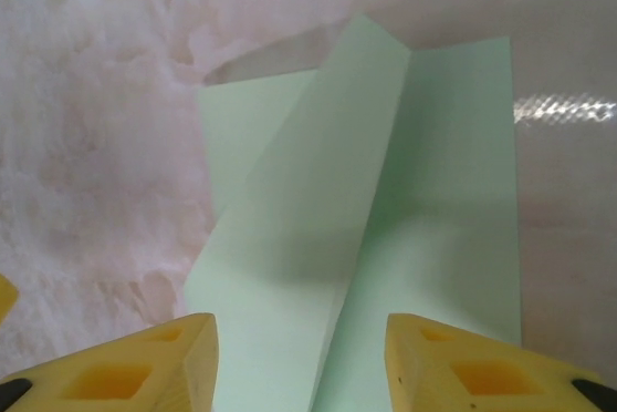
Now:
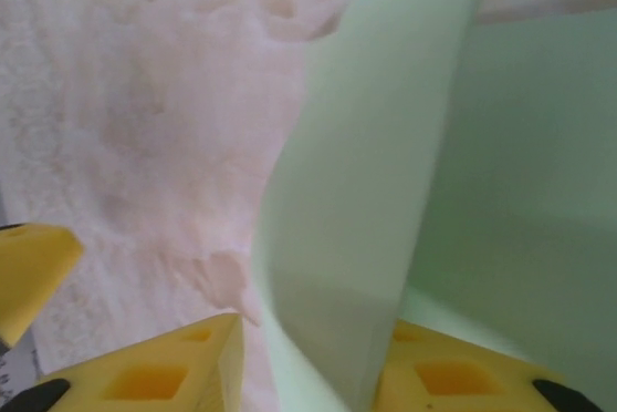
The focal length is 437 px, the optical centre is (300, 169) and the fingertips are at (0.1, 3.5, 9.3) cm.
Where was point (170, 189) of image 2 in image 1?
[105, 220]
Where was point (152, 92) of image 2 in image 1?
[84, 132]
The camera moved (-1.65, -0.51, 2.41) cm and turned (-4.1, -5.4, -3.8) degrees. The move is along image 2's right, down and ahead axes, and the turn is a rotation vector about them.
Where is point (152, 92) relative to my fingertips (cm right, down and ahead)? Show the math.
In image 1: (84, 132)
Lens distortion: small
Without the rotation = (84, 132) rotated by (4.1, 5.4, 3.8) degrees = (135, 90)
Disparity in x = 135 - 152 = -17 px
Pixels from centre = 135 - 300 = -165 px
Depth = (focal length * move right - pixels from centre * move ahead) / disparity = (437 * (-1.65) - (-165) * 2.41) / (-17) = (-721.05 - (-397.65)) / (-17) = -323.4 / (-17) = 19.0 cm
Right of the camera = (x - centre x) * depth / focal length = (152 - 300) * 19.0 / 437 = -6.4 cm
Down from the camera = (y - centre y) * depth / focal length = (92 - 169) * 19.0 / 437 = -3.3 cm
From the fingertips = (right, down, depth) - fingertips = (-6.4, -3.3, 19.0) - (0.1, 3.5, 9.3) = (-6.5, -6.8, 9.7) cm
Would the fingertips close on that exact spot? no
